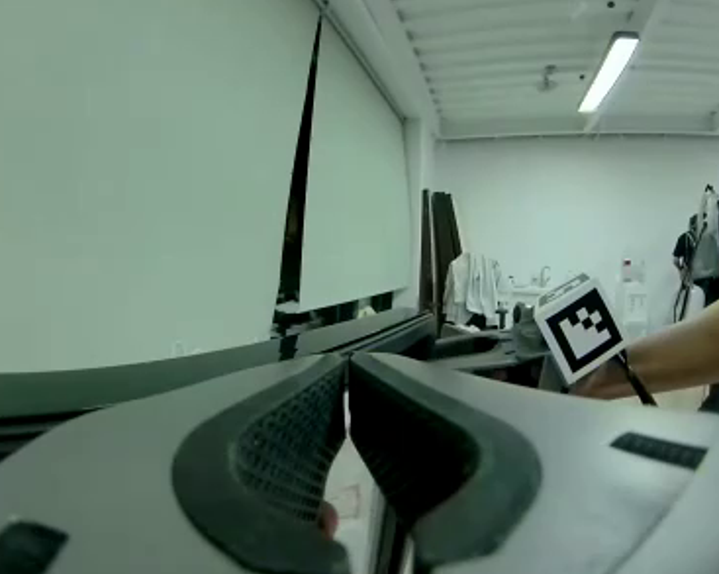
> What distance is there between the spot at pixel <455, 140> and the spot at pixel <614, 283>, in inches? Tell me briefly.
Between the spot at pixel <455, 140> and the spot at pixel <614, 283>, the distance is 104.2 inches.
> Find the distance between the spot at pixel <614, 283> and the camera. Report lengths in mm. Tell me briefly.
From the lens, the spot at pixel <614, 283> is about 2896 millimetres away.
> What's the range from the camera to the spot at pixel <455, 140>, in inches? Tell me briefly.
The spot at pixel <455, 140> has a depth from the camera of 137.9 inches.
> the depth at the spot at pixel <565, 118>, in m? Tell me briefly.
The spot at pixel <565, 118> has a depth from the camera of 2.887 metres.
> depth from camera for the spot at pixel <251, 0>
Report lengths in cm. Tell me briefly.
The camera is separated from the spot at pixel <251, 0> by 82.7 centimetres.
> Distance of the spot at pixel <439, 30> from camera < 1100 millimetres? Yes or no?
No
